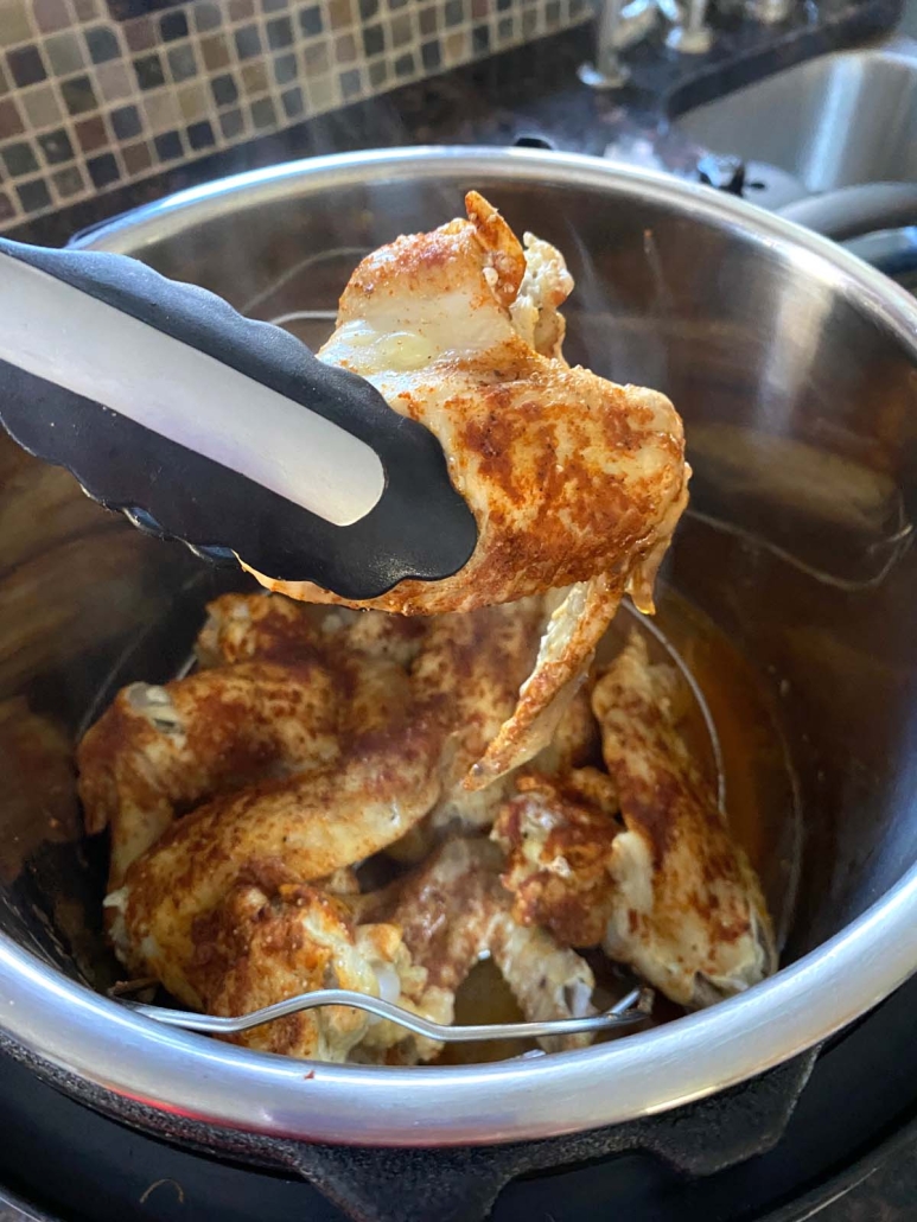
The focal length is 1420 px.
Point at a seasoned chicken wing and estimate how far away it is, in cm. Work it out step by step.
Position in the image: (515, 446)
Opposite edges: (441, 231), (588, 661)
Span in the image = √((588 − 441)² + (661 − 231)²) = 454 px
Real span ≈ 10.0 cm
Depth = focal length × real span / span in the image = 1420 × 10.0 / 454 = 31.3 cm
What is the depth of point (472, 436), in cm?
29.5
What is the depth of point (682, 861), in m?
0.389
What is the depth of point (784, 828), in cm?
44.4
